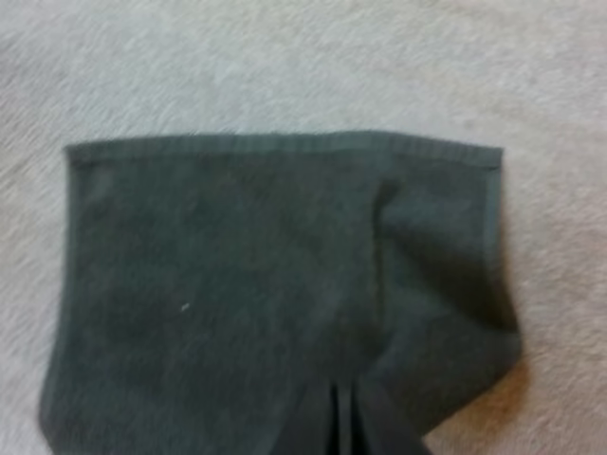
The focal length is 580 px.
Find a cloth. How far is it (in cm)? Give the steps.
Pixel: (238, 285)
Opposite edges: (63, 293), (508, 293)
Apparent size = 508 - 63 = 445 px
True size ≈ 23.6 cm
Depth = focal length * true size / apparent size = 580 * 23.6 / 445 = 30.8 cm
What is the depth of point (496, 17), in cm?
31.0
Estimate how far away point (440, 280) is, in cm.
29.8
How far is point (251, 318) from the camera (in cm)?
30.3
